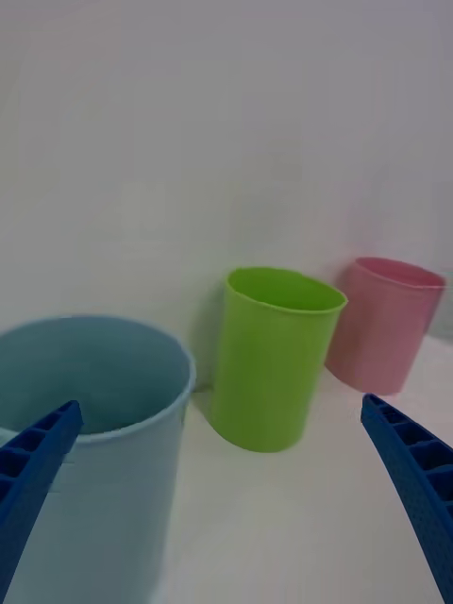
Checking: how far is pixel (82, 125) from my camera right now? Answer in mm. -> About 375 millimetres
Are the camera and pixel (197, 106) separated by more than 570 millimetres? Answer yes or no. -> No
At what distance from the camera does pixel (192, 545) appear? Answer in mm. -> About 385 millimetres
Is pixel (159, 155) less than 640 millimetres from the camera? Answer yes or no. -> Yes
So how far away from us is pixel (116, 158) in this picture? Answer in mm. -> About 405 millimetres
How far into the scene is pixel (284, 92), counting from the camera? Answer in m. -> About 0.490 metres
